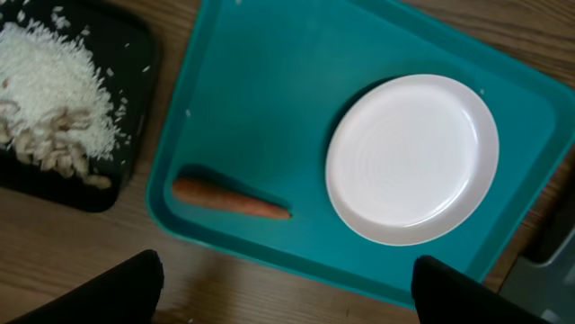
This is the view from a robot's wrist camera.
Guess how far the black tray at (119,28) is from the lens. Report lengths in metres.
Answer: 0.267 metres
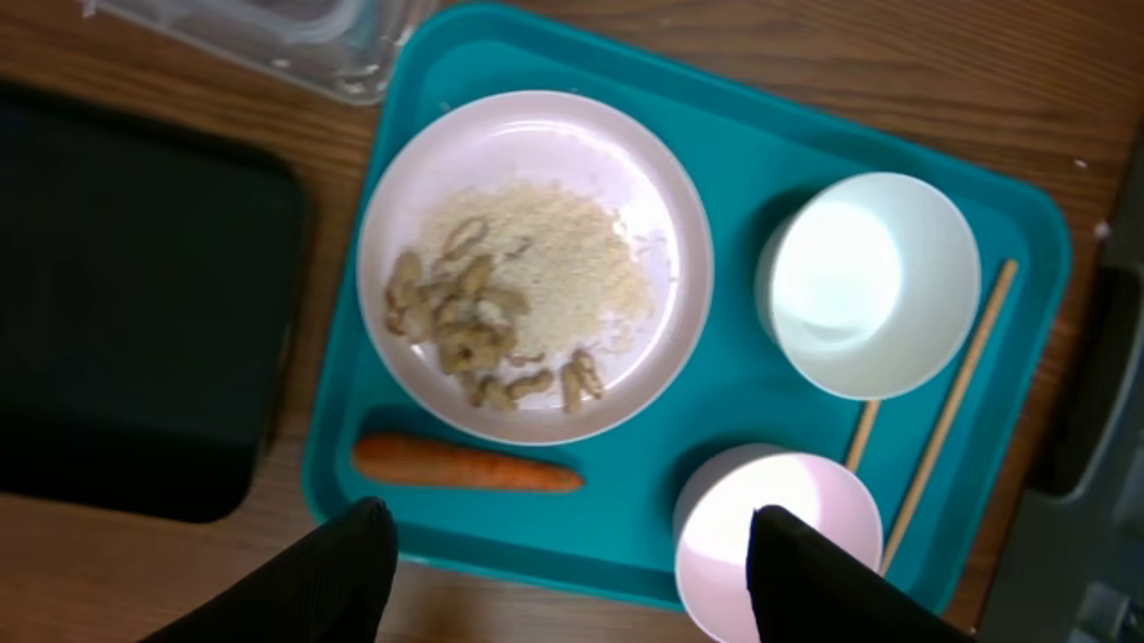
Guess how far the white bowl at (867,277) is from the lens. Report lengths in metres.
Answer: 0.347 metres
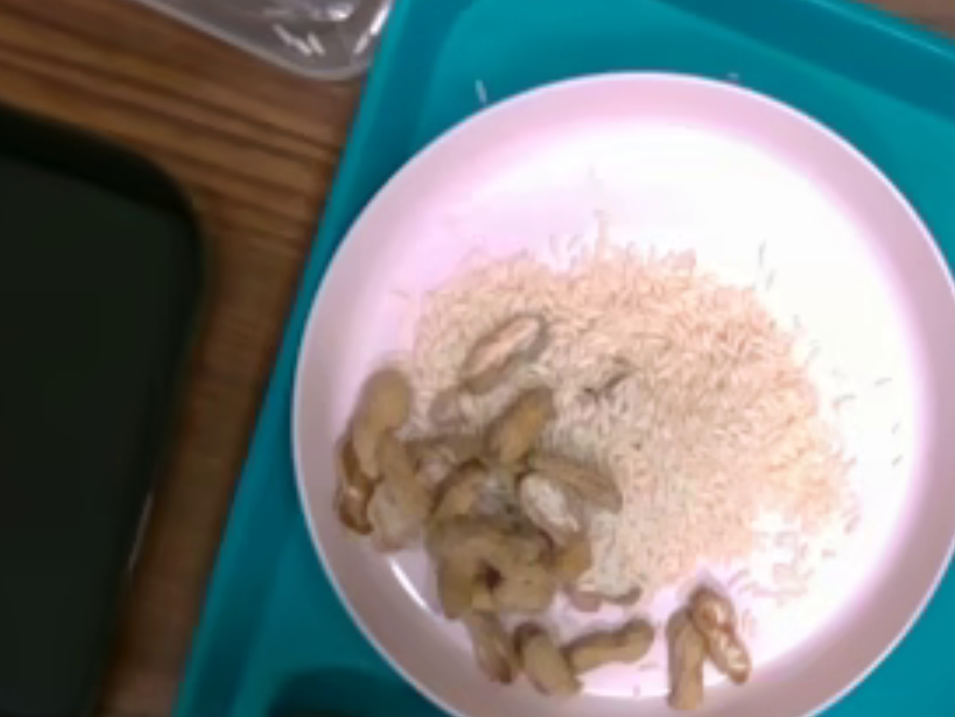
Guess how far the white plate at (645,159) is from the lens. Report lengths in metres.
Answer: 0.308 metres
